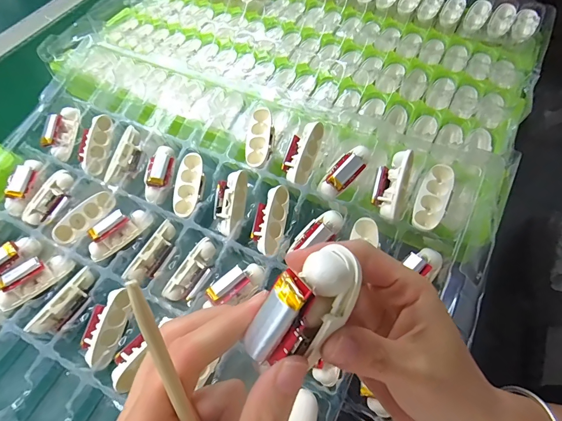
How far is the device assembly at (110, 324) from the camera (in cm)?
27.6
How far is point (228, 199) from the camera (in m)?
0.301
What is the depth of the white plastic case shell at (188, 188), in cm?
32.4
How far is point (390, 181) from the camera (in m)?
0.282
